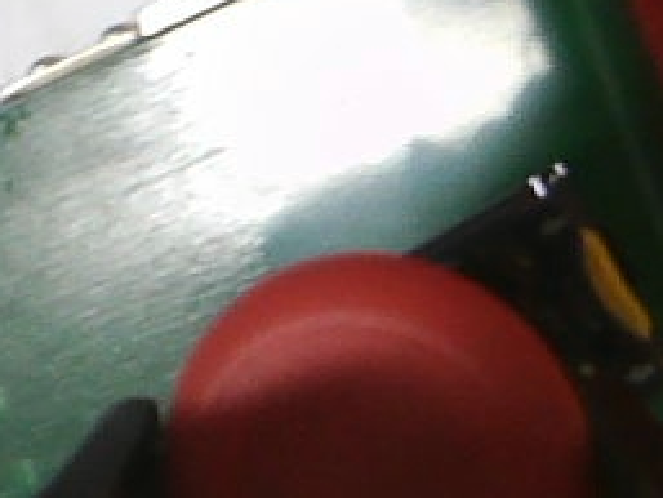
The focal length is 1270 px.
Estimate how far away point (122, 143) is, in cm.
22.6
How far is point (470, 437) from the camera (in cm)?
10.3
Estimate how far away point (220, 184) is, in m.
0.222
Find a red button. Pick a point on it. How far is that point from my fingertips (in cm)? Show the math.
Where the fingertips would meet: at (386, 491), depth: about 11.7 cm
Red button: at (380, 445), depth: about 10.5 cm
Forward = object depth - fingertip depth = 10.5 - 11.7 = -1.2 cm
Right of the fingertips: about -0.1 cm
Down from the fingertips: about -0.7 cm
Distance = sqrt(forward^2 + right^2 + down^2) = sqrt((-1.2)^2 + (-0.1)^2 + (-0.7)^2) = 1.4 cm
